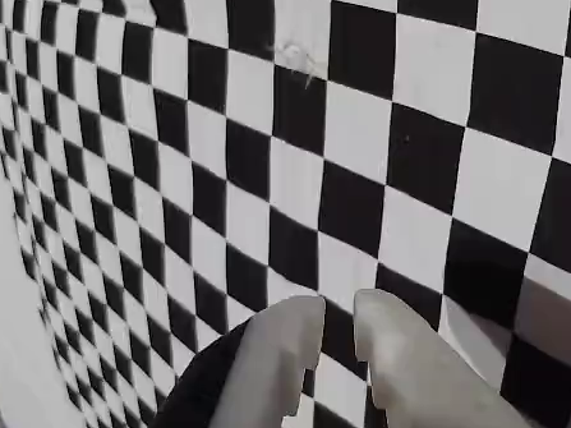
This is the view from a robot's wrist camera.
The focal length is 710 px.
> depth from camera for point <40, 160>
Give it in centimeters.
32.7 centimeters
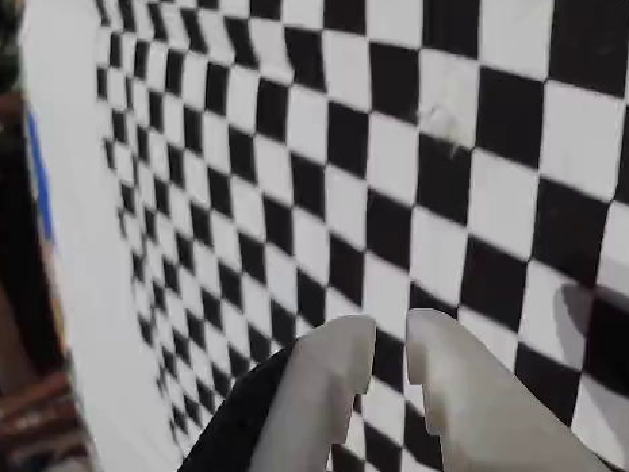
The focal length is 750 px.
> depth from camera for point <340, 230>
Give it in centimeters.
21.9 centimeters
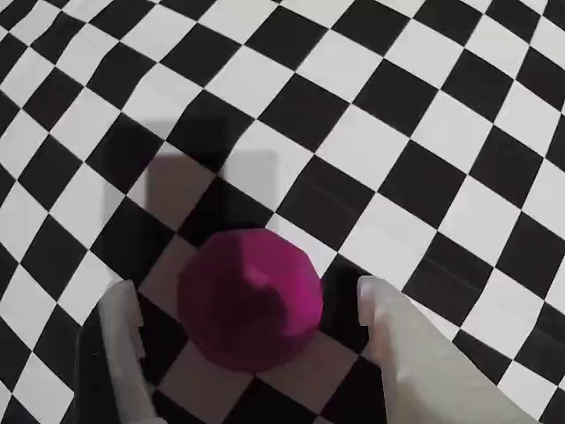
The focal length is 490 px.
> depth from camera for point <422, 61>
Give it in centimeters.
14.5 centimeters
